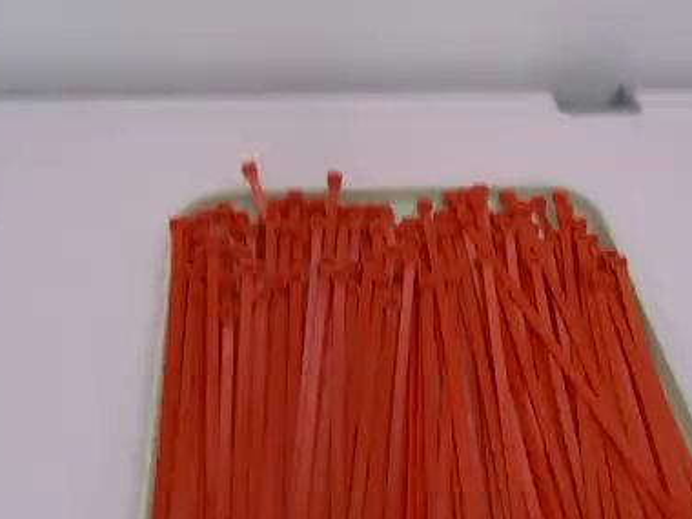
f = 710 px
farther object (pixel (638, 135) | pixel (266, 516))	Pixel (638, 135)
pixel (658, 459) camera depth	33 cm
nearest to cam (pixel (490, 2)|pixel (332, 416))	Pixel (332, 416)
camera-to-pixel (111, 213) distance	45 cm
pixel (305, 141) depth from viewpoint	51 cm
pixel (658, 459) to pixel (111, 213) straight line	34 cm
